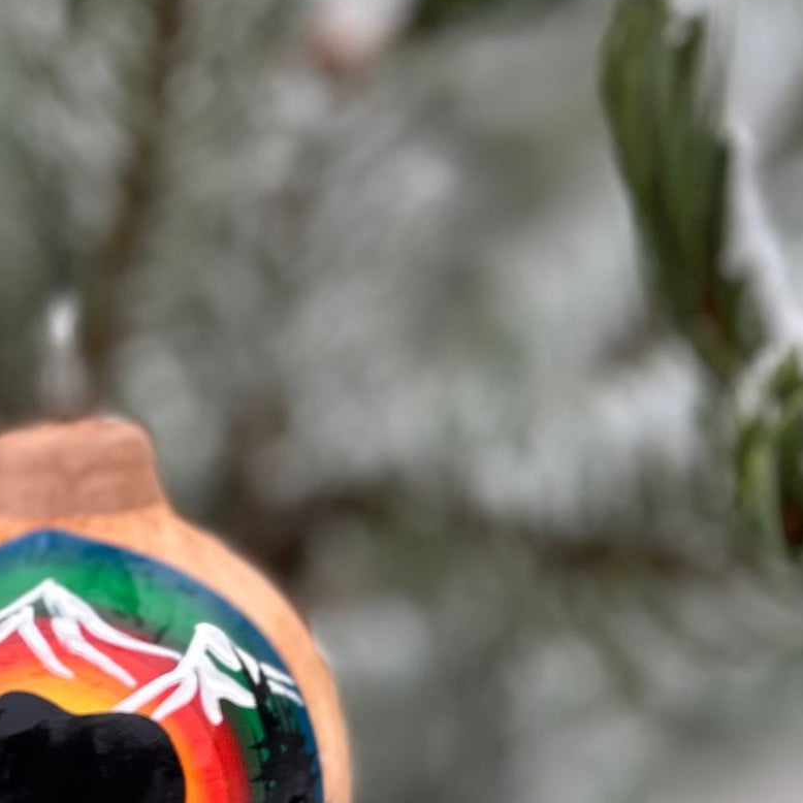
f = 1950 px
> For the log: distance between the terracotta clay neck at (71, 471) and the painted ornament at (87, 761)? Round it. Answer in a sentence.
They're about 4 cm apart.
